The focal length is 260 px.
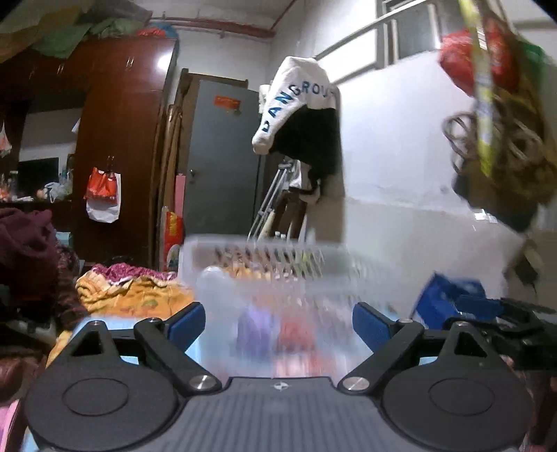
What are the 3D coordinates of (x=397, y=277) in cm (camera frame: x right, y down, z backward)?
(46.8, 12.2, -94.2)

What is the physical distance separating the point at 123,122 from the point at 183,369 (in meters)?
2.407

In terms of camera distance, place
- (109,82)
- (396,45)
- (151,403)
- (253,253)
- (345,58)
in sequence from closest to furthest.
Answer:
1. (151,403)
2. (253,253)
3. (396,45)
4. (345,58)
5. (109,82)

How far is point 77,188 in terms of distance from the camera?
1733 millimetres

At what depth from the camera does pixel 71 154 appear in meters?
1.955

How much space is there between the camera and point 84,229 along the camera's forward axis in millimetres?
1832

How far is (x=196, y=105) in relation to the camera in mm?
2226

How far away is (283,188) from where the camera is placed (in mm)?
1762

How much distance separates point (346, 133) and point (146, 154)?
1649mm

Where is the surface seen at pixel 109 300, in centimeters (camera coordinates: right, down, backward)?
(-65.3, 20.7, -83.5)

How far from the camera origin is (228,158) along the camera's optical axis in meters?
2.510

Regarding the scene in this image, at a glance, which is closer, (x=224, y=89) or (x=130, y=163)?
(x=130, y=163)

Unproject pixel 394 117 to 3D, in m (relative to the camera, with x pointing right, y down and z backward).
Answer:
(0.498, -0.554, -0.932)

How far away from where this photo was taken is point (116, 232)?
1963 millimetres

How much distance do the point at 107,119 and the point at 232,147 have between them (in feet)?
4.239

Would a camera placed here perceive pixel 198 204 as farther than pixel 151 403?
Yes

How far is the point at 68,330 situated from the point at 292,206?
1.473 meters

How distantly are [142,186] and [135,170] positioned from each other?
16.1 centimetres

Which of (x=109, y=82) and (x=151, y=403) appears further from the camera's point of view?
(x=109, y=82)

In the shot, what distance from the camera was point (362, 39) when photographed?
3.406ft

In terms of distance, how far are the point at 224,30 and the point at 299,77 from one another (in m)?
2.012

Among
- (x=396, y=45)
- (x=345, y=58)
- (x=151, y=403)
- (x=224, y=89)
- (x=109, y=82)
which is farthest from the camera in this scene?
(x=224, y=89)

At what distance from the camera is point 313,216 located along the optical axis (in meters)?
1.568
